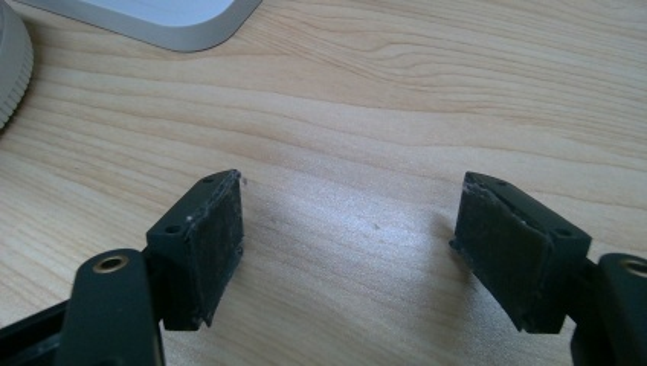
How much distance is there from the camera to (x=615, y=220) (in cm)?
10.9

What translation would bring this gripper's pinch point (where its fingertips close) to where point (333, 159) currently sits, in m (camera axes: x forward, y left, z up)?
(0.006, 0.005, 0.017)

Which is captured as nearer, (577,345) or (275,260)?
(577,345)

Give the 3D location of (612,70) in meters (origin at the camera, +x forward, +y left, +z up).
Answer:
(0.142, -0.125, 0.049)

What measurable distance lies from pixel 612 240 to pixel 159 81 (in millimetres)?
174

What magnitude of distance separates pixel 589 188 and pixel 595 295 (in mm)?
74

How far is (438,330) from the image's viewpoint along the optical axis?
92 millimetres

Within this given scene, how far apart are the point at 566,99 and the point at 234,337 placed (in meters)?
0.15

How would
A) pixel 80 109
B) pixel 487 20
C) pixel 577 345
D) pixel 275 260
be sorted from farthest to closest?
1. pixel 487 20
2. pixel 80 109
3. pixel 275 260
4. pixel 577 345

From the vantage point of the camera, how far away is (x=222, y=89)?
0.437ft

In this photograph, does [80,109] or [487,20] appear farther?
[487,20]

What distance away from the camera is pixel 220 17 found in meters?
0.14

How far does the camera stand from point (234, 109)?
129 mm

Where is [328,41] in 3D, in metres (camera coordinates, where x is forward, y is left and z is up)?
(0.147, -0.003, 0.063)

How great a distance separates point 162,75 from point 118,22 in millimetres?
33

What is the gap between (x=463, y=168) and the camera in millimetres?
117

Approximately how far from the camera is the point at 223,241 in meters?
0.08

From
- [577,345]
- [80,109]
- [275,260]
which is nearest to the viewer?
[577,345]

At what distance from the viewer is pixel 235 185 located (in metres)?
0.09

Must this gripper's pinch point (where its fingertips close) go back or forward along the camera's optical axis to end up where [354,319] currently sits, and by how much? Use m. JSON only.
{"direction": "back", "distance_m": 0.019}

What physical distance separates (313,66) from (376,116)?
0.04 m

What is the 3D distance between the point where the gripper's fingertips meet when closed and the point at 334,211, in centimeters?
0.6

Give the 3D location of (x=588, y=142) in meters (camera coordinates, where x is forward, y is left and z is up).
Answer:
(0.124, -0.100, 0.016)

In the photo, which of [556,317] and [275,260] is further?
[275,260]

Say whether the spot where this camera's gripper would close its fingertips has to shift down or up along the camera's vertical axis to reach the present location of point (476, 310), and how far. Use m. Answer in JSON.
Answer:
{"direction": "down", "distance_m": 0.028}

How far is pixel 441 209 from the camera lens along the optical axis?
11.0 centimetres

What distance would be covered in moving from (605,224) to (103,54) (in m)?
0.20
